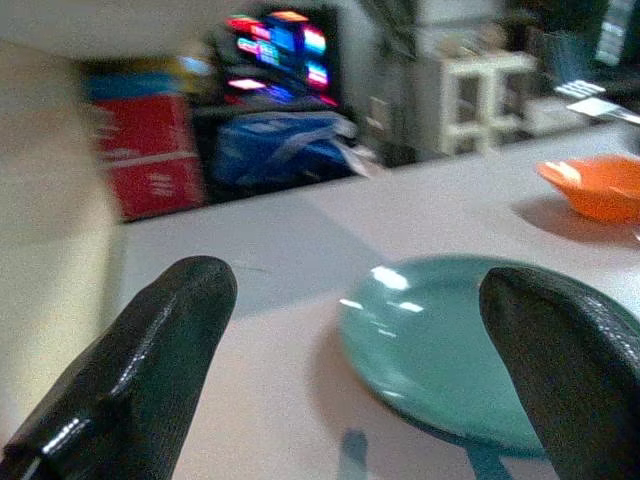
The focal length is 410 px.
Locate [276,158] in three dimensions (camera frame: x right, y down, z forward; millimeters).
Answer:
(-103, -172, 853)

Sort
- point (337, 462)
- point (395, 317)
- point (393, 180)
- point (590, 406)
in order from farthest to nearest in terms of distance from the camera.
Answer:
point (393, 180)
point (395, 317)
point (337, 462)
point (590, 406)

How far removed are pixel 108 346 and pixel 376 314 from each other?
302mm

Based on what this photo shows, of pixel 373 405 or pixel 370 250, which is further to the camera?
pixel 370 250

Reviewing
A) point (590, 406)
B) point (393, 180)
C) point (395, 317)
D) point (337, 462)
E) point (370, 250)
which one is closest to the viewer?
point (590, 406)

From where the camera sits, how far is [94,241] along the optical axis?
0.486 m

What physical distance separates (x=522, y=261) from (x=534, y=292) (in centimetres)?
40.3

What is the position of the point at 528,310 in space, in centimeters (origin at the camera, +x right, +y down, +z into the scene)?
(4.1, 1.4, 8.2)

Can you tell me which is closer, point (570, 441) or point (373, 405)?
point (570, 441)

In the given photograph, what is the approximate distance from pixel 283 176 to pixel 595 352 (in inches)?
32.93

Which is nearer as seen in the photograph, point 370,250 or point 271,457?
point 271,457

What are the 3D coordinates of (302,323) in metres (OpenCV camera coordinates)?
(-0.021, 0.077, 0.376)

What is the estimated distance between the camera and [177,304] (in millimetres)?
73

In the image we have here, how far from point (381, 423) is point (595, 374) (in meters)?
0.230

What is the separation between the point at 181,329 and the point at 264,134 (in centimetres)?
81.3

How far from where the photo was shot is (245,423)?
0.281 metres

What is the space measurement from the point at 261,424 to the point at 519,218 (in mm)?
448

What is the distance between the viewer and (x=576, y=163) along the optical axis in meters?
0.620

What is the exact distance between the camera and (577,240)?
0.489 metres

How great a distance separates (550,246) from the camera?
481 millimetres

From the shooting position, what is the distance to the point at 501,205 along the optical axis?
606mm

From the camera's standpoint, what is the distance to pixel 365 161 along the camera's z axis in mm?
885

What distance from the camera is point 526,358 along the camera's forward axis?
0.271ft
